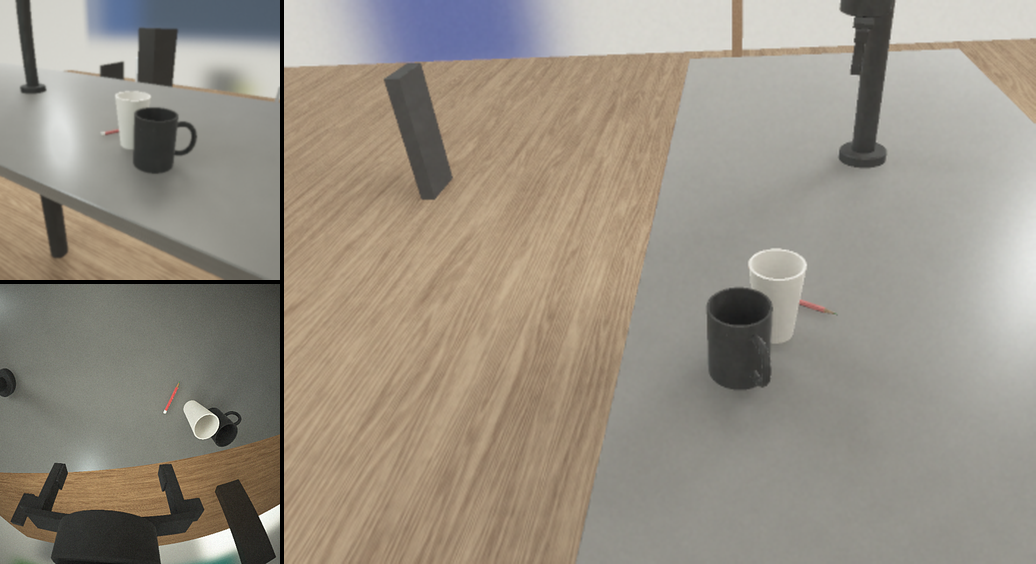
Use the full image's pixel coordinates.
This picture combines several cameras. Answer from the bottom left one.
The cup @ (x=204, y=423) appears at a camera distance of 397 mm.
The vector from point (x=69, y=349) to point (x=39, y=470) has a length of 490 mm.
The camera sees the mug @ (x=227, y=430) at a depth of 422 mm.
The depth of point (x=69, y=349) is 332 mm.
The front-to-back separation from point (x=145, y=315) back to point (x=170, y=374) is 78 mm.
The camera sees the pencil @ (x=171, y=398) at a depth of 412 mm.
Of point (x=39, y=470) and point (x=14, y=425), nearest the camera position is point (x=14, y=425).
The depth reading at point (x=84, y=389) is 389 mm.
